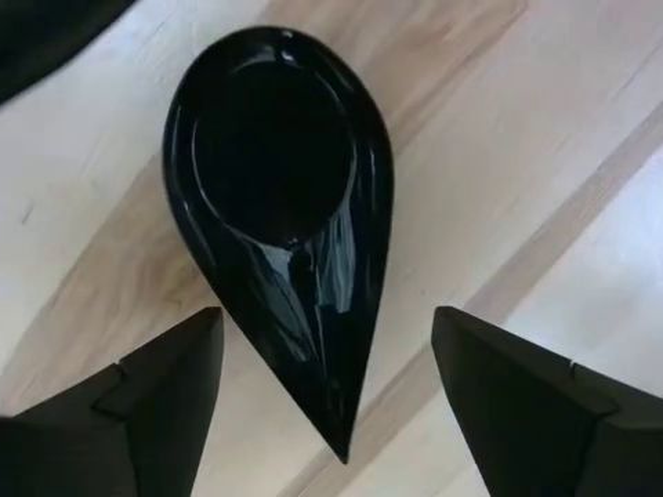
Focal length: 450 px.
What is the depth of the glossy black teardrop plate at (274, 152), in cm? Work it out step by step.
True span: about 4.6 cm
Edge pixels: (185, 244), (388, 244)
Span in pixels = 388 - 185 = 203 px
Depth = focal length * true span / span in pixels = 450 * 4.6 / 203 = 10.2 cm
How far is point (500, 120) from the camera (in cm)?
11.2
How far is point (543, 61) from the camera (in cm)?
10.8
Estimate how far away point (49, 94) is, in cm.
10.1
